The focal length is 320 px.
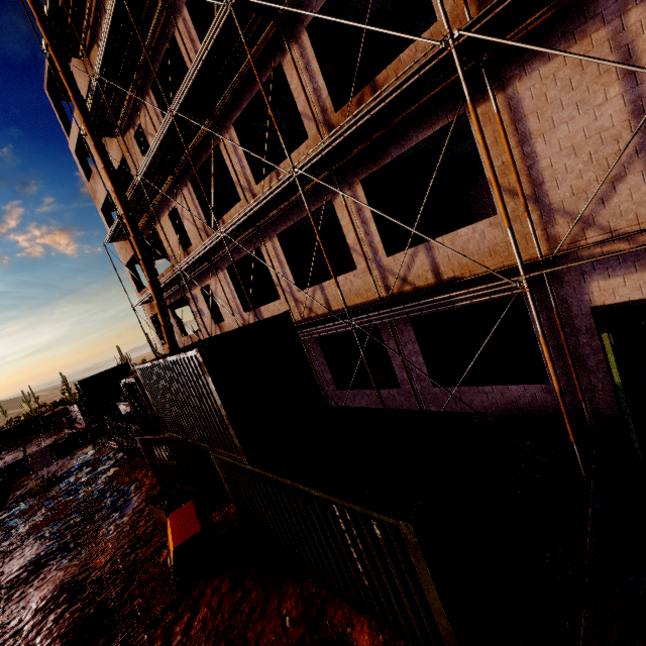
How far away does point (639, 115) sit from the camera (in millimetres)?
5152

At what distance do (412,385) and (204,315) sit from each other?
1218cm

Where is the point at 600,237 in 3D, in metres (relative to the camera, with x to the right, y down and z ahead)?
(5.11, -1.57, 5.95)

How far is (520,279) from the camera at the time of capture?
18.0 feet

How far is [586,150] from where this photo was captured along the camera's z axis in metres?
5.68

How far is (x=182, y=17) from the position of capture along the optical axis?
1098 centimetres

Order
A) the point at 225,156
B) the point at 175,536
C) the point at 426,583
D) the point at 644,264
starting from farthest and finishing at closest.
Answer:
the point at 225,156 → the point at 175,536 → the point at 644,264 → the point at 426,583

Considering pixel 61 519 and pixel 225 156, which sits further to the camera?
pixel 61 519

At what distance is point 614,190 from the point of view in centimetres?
562

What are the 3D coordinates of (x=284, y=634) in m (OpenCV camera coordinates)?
(-0.69, 5.55, 5.76)

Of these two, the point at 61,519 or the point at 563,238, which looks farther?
the point at 61,519

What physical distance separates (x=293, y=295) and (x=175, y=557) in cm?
826

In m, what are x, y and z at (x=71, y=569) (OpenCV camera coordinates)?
(-7.81, 7.65, 10.02)

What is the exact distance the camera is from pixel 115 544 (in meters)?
10.6

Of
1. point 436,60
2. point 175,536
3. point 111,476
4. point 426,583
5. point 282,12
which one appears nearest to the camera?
point 426,583

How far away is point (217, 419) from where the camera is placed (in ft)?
23.2

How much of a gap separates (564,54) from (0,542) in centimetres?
2439

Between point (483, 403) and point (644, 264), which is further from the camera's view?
point (483, 403)

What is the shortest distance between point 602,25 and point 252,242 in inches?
413

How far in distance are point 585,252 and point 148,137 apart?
17384 mm

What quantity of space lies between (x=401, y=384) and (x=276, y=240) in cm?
662

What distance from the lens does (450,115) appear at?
684 cm

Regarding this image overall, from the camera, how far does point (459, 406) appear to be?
908cm
